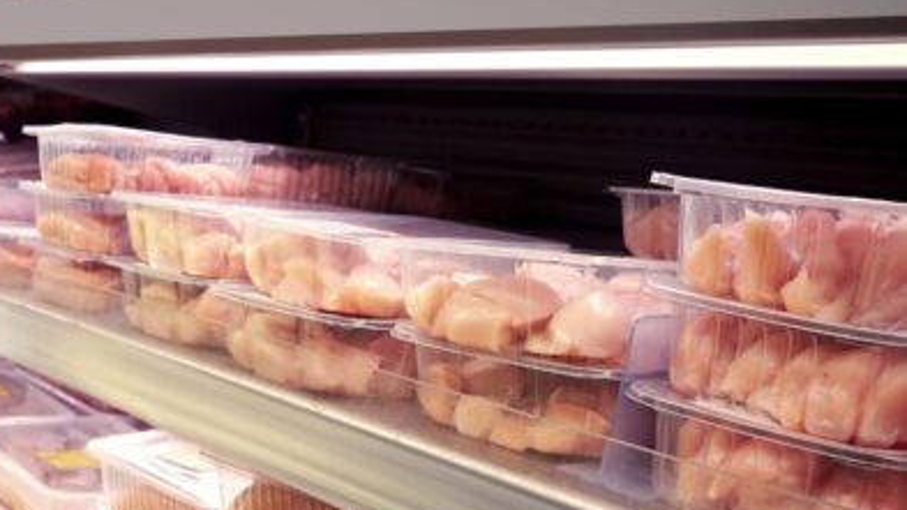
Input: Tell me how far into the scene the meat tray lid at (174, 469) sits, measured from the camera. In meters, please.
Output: 1.38 m
